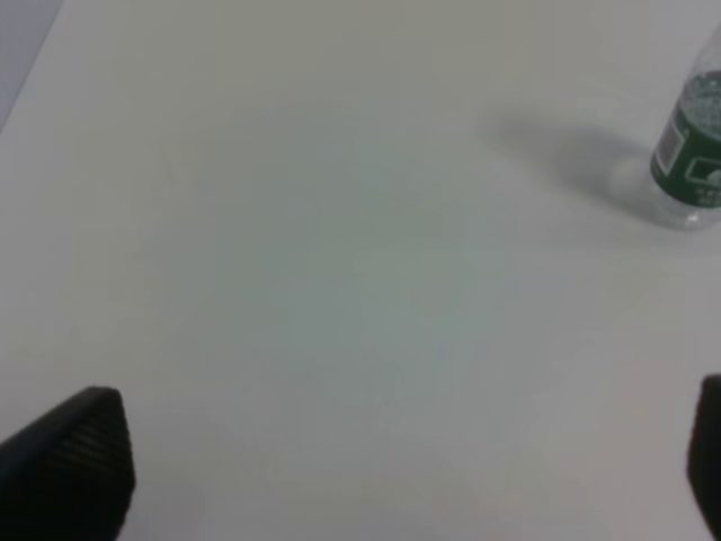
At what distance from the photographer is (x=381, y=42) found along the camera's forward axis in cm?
50.0

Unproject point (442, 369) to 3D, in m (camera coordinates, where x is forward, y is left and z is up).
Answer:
(0.349, -0.038, -0.049)

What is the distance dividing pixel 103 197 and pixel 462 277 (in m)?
0.223

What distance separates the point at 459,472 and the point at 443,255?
0.128 meters

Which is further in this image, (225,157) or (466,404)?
(225,157)

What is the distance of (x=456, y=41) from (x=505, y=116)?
82 mm

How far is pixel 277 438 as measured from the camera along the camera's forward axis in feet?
1.072

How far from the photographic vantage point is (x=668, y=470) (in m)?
0.317

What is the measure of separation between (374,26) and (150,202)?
217 mm

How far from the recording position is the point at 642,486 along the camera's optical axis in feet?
1.025

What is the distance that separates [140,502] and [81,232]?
0.171 metres

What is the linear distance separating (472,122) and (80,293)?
26.3 cm

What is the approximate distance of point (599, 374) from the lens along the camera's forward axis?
1.139 ft

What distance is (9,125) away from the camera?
458mm

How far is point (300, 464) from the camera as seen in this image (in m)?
0.319

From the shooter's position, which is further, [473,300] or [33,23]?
[33,23]

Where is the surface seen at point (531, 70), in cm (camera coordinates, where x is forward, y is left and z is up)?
(47.9, -11.4, 14.1)

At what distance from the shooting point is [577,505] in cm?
30.7

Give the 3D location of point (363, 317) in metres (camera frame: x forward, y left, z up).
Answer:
(0.368, 0.002, -0.024)

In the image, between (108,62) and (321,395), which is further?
(108,62)

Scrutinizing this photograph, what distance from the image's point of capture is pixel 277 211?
41.3 centimetres
